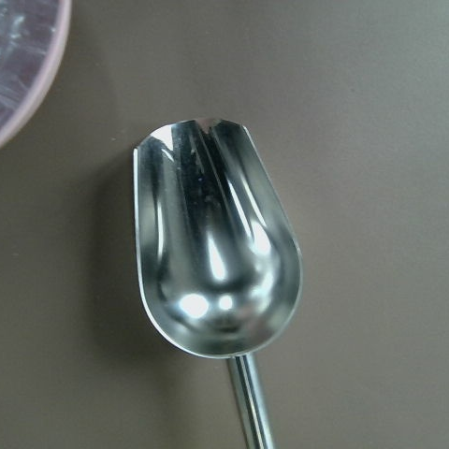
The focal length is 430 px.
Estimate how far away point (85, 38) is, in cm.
27.8
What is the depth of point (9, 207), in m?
0.295
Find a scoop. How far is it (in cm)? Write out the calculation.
Pixel: (232, 311)
Edge pixels: (141, 286), (300, 281)
Size in the image = sqrt((300 - 141)^2 + (286 - 281)^2) = 159 px
Physical size: about 10.5 cm
Depth = focal length * physical size / size in the image = 430 * 10.5 / 159 = 28.4 cm
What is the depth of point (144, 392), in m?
0.319
